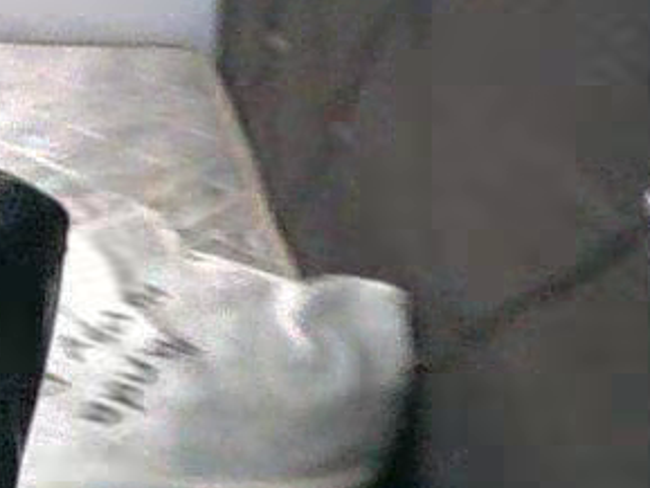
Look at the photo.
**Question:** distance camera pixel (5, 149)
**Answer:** 1029 mm

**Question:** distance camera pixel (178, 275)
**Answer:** 575 mm

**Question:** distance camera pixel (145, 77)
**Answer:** 1249 mm

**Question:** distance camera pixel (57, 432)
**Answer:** 440 mm

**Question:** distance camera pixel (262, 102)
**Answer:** 1026 mm

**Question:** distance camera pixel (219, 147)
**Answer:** 1092 mm

